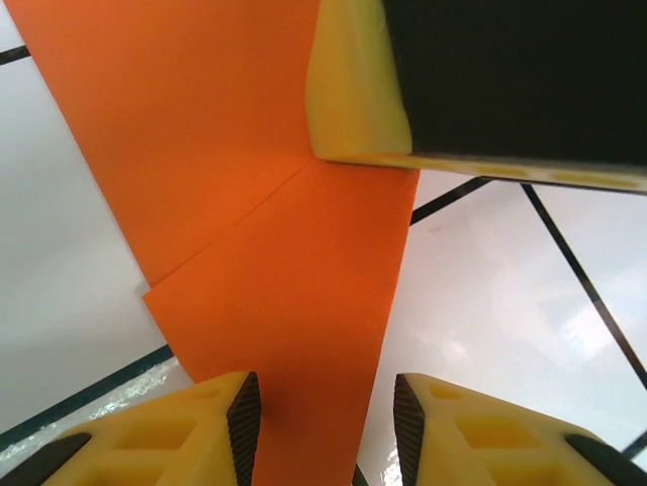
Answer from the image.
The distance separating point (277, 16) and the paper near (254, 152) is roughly 5.0 cm.
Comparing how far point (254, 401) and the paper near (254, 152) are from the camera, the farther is the paper near (254, 152).
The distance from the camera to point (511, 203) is 13.9 cm.
